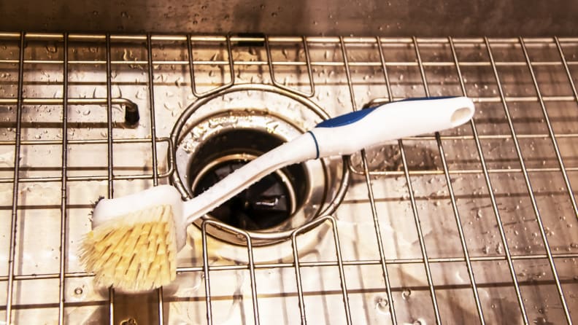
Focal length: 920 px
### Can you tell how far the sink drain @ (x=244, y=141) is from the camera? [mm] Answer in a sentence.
The distance between the camera and the sink drain @ (x=244, y=141) comes out to 646mm.

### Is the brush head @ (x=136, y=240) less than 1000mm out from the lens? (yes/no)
yes

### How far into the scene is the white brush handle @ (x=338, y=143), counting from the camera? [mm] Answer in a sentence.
The camera sees the white brush handle @ (x=338, y=143) at a depth of 572mm.

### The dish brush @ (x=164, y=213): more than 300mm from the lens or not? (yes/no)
yes

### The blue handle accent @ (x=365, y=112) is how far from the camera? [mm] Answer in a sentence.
In camera coordinates, the blue handle accent @ (x=365, y=112) has a depth of 583mm.

